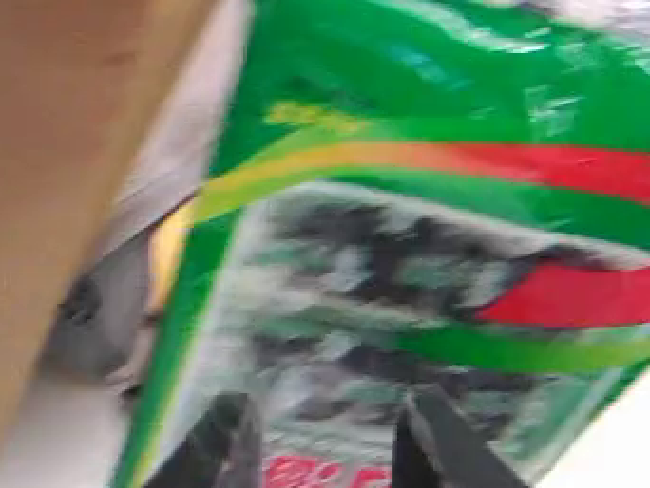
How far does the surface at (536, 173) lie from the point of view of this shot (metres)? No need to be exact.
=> ~0.22 metres
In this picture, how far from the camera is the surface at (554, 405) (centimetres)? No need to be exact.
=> ~29 centimetres
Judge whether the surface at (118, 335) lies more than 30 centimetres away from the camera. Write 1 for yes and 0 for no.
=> 1
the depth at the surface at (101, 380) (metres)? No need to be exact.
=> ~0.39 metres
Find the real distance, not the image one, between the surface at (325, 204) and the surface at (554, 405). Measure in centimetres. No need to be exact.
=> ~11 centimetres
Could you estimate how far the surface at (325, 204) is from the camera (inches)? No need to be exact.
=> ~9 inches
